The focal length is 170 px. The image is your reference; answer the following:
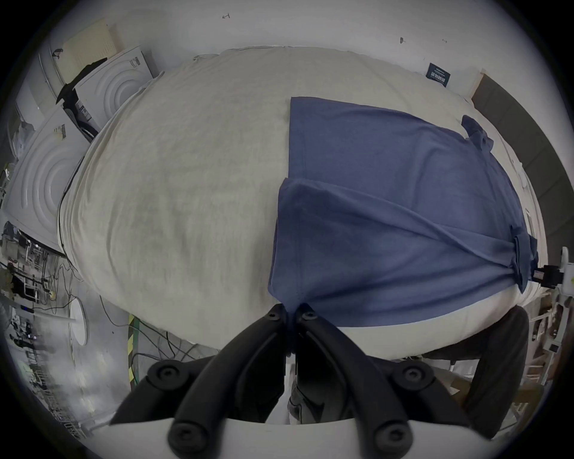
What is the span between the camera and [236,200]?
173mm

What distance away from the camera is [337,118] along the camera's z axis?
213 mm

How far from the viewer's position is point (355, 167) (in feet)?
0.60

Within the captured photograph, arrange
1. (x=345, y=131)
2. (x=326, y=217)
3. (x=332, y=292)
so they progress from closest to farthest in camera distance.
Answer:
(x=332, y=292)
(x=326, y=217)
(x=345, y=131)

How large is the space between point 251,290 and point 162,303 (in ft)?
0.36

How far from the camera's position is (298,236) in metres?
0.15

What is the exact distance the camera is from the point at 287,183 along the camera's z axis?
176 millimetres

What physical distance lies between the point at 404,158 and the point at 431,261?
14.4 cm

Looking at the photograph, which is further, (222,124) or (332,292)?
(222,124)

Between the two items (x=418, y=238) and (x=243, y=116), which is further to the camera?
(x=243, y=116)

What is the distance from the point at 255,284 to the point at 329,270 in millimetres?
66

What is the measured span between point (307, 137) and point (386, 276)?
0.615 feet

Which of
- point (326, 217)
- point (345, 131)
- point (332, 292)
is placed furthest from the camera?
point (345, 131)

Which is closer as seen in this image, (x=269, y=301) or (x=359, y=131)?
(x=269, y=301)

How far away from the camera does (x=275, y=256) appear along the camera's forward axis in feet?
0.48

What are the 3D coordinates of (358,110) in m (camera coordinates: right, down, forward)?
(0.119, -0.199, 0.221)

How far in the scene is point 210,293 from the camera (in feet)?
0.48

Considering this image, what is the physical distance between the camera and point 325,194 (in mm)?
161

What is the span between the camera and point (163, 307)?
0.14 meters

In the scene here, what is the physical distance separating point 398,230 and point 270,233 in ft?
0.43

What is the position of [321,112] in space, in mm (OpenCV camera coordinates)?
(53, -183, 220)

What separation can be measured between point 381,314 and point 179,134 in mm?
373

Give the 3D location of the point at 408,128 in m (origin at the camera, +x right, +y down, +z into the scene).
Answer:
(0.211, -0.176, 0.211)
